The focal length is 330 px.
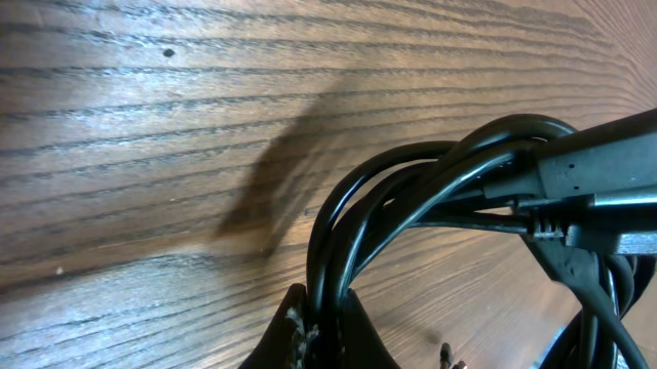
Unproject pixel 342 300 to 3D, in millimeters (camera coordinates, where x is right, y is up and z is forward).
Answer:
(3, -28, 81)

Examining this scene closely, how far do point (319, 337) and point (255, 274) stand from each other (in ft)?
0.134

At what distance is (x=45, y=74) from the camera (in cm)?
6.5

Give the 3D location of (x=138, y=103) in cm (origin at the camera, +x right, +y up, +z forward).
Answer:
(-4.4, 1.9, 7.7)

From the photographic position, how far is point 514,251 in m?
0.320

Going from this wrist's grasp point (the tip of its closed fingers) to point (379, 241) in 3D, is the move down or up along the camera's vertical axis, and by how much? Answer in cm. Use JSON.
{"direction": "up", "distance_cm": 2.0}

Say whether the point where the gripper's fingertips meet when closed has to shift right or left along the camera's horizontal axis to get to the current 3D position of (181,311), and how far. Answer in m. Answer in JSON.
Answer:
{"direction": "left", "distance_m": 0.044}

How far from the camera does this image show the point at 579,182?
81 millimetres

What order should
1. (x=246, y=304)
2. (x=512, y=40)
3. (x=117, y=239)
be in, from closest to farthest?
(x=117, y=239), (x=246, y=304), (x=512, y=40)

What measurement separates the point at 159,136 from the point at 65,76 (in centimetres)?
2.2

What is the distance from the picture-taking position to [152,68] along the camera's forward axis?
0.077m

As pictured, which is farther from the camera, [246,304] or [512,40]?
[512,40]

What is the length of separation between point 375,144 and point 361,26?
0.147 ft

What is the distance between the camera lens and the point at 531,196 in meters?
0.087

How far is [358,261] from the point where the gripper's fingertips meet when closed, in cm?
2.0

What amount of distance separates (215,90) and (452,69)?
0.379 ft

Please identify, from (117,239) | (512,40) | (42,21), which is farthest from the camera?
(512,40)

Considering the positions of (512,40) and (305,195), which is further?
(512,40)

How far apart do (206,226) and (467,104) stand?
145 millimetres

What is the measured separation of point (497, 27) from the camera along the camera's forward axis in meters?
0.172

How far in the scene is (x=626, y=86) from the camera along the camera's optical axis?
42.9 centimetres

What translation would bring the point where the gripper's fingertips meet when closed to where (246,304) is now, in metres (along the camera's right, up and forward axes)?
(-0.028, -0.009, 0.023)

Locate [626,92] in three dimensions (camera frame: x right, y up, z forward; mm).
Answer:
(397, 124, 441)

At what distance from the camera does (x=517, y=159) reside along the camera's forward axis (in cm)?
8.6

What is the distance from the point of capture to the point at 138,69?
75 mm

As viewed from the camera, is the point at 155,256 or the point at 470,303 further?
the point at 470,303

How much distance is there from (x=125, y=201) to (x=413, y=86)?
114 mm
